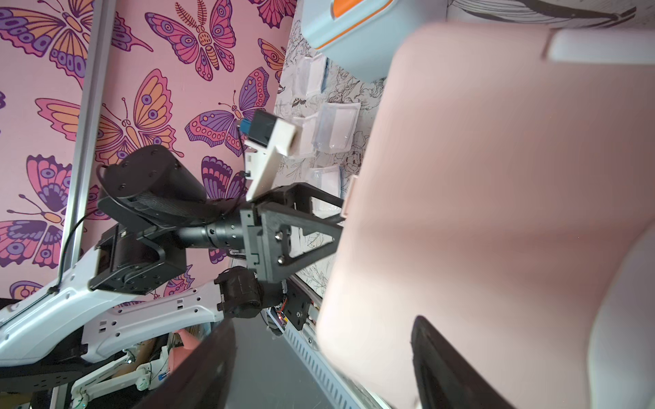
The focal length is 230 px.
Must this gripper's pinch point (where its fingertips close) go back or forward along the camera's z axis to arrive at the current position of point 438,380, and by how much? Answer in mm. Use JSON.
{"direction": "back", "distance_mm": 21}

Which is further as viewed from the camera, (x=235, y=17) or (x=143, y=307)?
(x=235, y=17)

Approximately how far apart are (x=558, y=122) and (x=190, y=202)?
263 millimetres

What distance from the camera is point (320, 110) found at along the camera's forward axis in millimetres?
499

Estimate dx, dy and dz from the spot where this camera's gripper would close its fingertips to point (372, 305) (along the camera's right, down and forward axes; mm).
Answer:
(26, 0, 24)

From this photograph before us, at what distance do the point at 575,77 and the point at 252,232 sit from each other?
0.22 meters

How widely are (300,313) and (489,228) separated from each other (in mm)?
443

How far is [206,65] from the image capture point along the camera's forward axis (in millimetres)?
622

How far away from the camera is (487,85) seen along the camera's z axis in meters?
0.11

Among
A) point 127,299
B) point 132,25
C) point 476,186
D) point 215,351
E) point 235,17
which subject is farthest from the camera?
point 235,17

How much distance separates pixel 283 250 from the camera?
20.4cm

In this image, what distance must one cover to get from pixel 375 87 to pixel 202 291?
476 millimetres

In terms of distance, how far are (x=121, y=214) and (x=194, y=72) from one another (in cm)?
54.5

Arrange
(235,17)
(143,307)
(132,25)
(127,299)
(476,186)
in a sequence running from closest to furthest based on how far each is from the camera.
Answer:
(476,186) < (127,299) < (143,307) < (132,25) < (235,17)

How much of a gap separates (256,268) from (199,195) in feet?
0.29

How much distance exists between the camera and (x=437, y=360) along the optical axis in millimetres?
74

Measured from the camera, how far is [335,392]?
1.311 ft

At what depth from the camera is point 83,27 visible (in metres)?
0.47

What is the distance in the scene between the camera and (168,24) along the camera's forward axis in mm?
553

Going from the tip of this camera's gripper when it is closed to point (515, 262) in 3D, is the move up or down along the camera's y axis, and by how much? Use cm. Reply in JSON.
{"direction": "up", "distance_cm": 2.5}

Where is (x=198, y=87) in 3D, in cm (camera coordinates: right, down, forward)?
(-33.1, -28.5, 62.2)

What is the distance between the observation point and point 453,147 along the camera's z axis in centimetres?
11.7

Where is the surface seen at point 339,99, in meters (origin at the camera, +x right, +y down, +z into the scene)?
(0.039, -0.201, 0.488)

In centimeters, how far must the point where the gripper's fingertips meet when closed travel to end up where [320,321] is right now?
3.5

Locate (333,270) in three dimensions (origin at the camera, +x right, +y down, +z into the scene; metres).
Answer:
(0.007, 0.037, 0.130)

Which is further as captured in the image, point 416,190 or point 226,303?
point 226,303

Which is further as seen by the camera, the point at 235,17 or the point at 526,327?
the point at 235,17
